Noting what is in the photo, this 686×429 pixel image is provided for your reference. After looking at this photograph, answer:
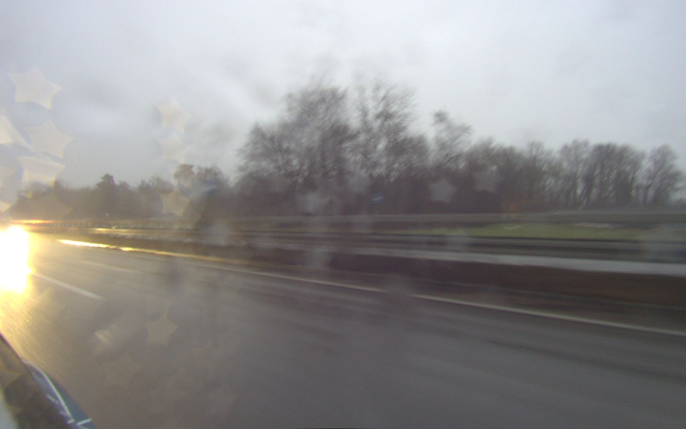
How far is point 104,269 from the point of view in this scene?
10541 millimetres

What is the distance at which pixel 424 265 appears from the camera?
8453 millimetres

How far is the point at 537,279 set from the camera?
6.38 meters

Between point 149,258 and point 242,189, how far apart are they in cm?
435

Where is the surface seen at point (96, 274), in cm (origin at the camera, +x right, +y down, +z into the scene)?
(-653, 161, 964)

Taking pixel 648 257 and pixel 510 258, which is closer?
pixel 648 257

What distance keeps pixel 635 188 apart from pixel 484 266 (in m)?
2.92

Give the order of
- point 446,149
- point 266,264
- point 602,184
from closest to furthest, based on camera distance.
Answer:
1. point 602,184
2. point 266,264
3. point 446,149

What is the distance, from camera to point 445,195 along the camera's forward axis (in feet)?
26.6

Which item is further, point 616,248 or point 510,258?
point 510,258

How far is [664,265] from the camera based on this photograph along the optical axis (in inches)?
235

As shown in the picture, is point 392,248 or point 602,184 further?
point 392,248

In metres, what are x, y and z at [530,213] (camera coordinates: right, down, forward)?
(3.89, 0.00, 7.18)

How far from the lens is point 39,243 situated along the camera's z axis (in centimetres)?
2414

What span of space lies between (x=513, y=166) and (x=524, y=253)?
1.73 meters

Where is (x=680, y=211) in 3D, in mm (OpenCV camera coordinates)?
(5560, -23, 5787)

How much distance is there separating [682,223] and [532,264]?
2683mm

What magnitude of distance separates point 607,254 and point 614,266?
0.29m

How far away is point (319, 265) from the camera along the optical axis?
9594 mm

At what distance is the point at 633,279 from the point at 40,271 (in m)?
14.7

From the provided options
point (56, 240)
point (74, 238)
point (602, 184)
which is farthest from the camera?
point (56, 240)

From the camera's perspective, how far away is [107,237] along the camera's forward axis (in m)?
23.7

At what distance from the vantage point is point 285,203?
48426 millimetres
